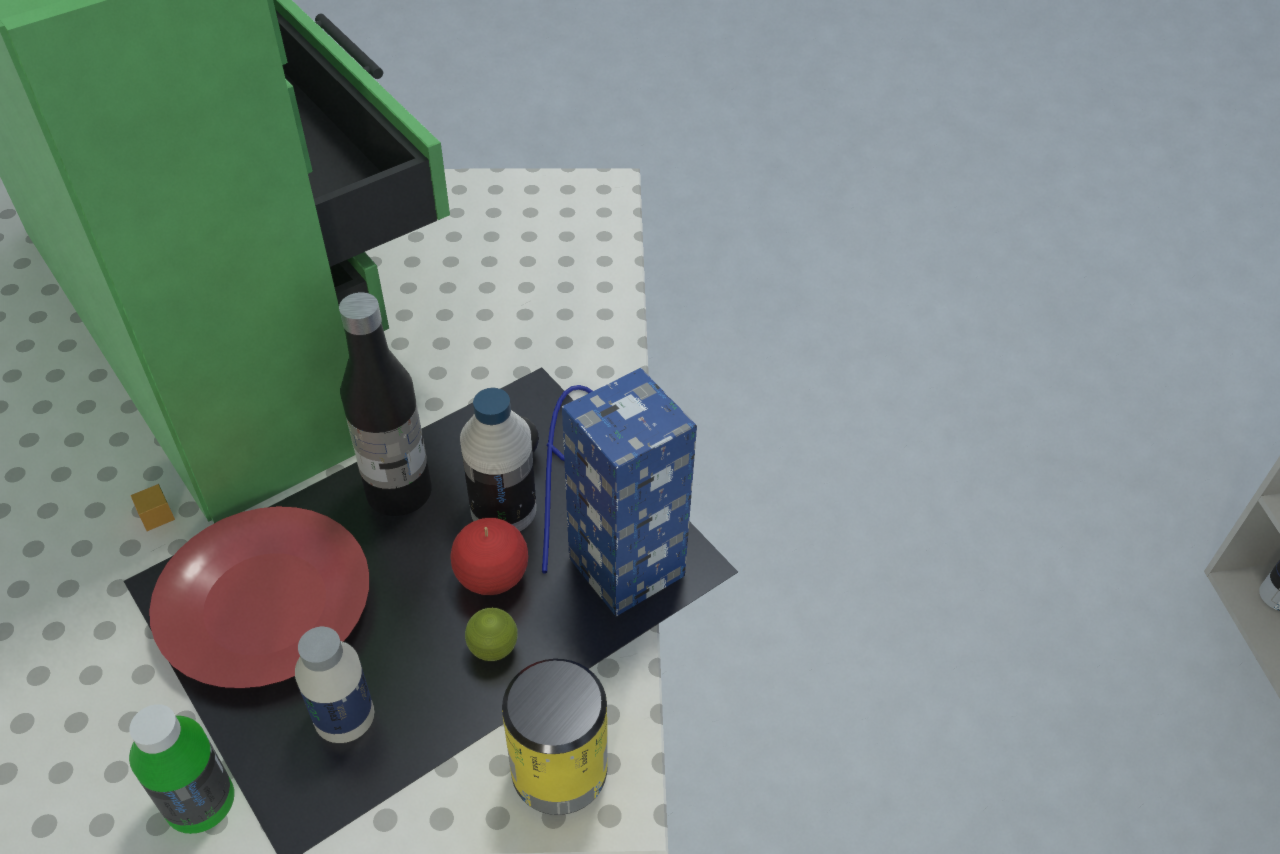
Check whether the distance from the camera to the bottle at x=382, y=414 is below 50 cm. no
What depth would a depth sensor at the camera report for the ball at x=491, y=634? 95.9 cm
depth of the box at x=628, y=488 89.5 cm
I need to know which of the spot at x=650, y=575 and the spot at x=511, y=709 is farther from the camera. the spot at x=650, y=575
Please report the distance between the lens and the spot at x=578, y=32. 313.9 cm
